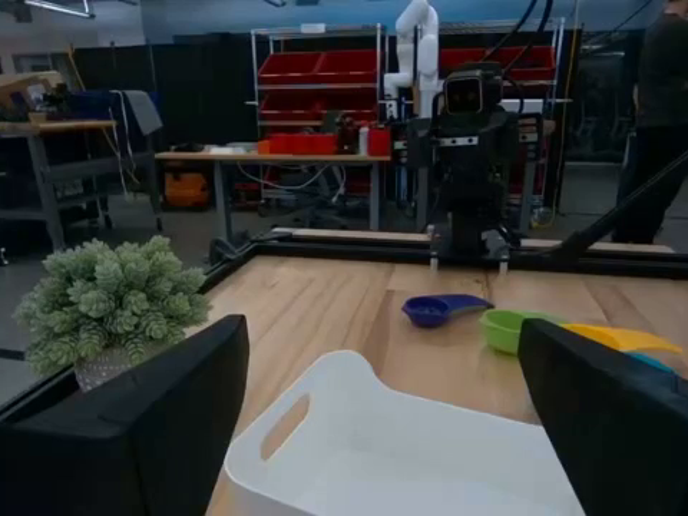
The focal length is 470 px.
How far would my fingertips travel in a straight line to get to the basket at (379,452)?
10.2 inches.
